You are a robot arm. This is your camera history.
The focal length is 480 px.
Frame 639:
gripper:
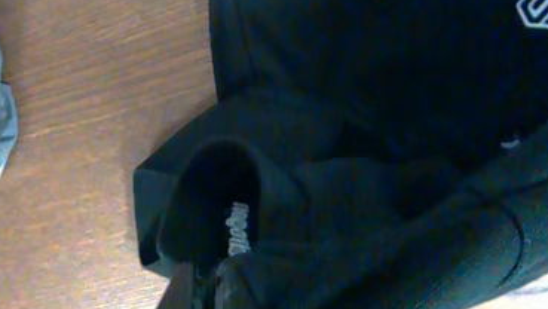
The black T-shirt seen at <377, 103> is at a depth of 0.271 meters.
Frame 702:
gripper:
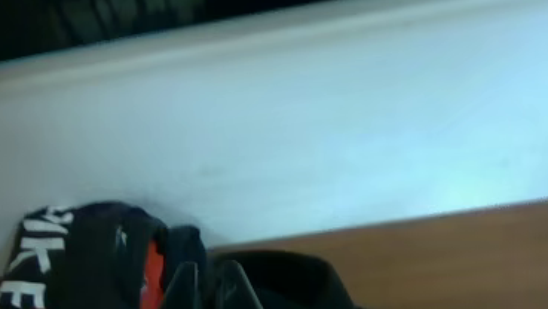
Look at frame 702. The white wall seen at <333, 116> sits 0.697 meters from the camera.
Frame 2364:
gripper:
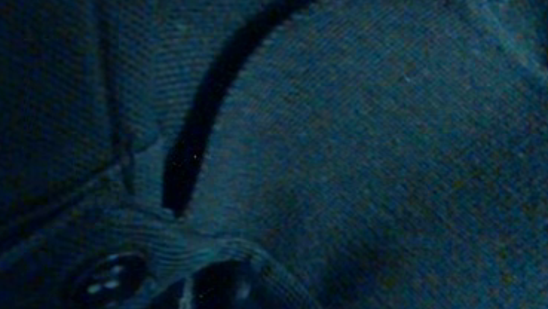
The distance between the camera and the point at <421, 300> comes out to 0.103 meters.
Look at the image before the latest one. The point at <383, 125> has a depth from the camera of 0.717 meters.
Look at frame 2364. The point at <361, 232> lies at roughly 0.108 meters from the camera.
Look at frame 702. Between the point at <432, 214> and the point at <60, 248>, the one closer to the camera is the point at <60, 248>.
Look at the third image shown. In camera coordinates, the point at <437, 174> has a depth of 0.109 meters.
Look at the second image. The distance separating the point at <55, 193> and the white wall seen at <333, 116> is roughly 0.442 meters.
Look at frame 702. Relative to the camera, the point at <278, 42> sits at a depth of 0.612 meters.
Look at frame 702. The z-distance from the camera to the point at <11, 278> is 0.650 meters.
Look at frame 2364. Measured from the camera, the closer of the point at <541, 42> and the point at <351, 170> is the point at <351, 170>.
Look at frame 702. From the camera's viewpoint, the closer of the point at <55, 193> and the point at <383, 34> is the point at <383, 34>.
